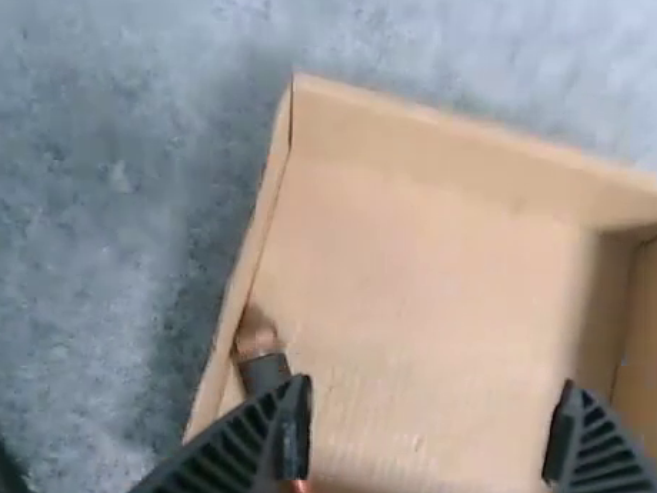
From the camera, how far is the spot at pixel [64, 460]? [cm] 23.0 centimeters
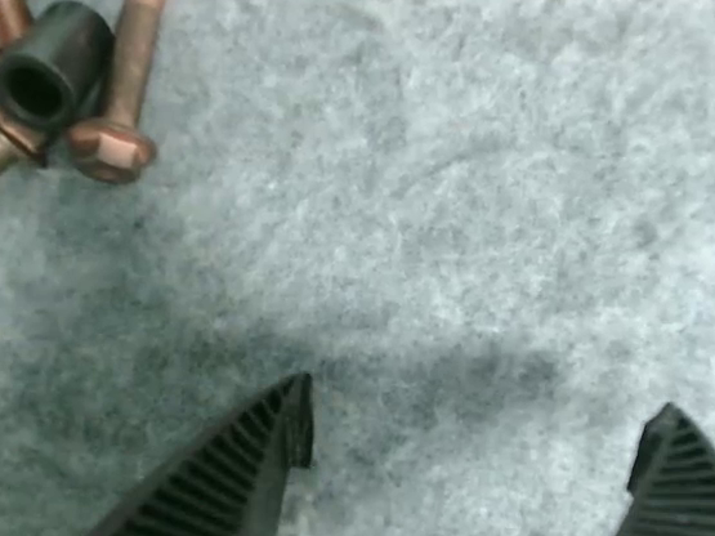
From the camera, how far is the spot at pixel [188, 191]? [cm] 14.4 centimeters
